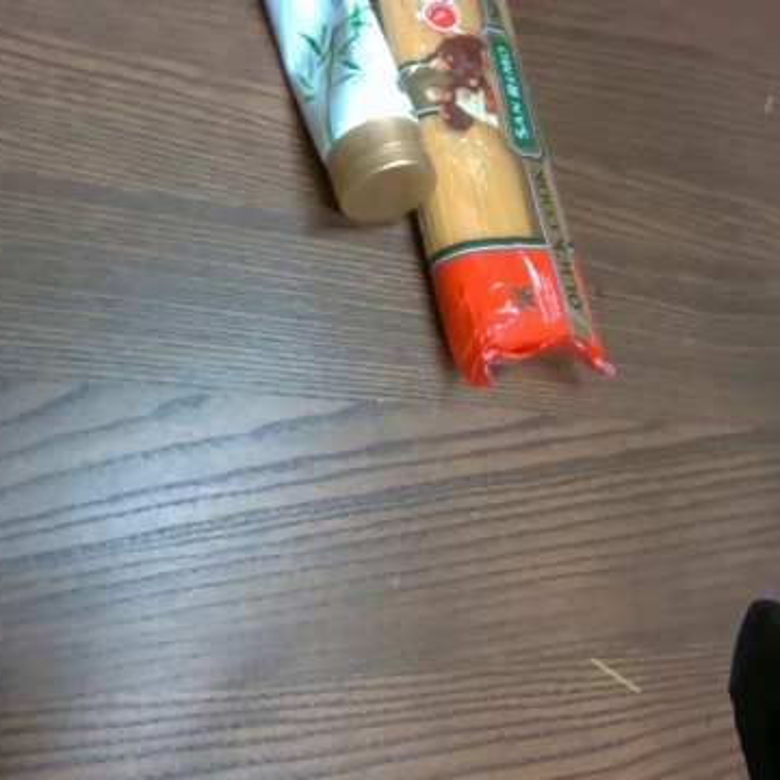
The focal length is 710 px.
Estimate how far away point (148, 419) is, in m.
0.289
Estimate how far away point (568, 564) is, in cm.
35.1
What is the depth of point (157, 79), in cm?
32.9
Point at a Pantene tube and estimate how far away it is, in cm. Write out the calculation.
Pixel: (336, 57)
Opposite edges: (306, 119), (397, 83)
Size in the image = √((397 - 306)² + (119 - 83)²) = 98 px
Physical size ≈ 4.6 cm
Depth = focal length × physical size / size in the image = 710 × 4.6 / 98 = 33.3 cm
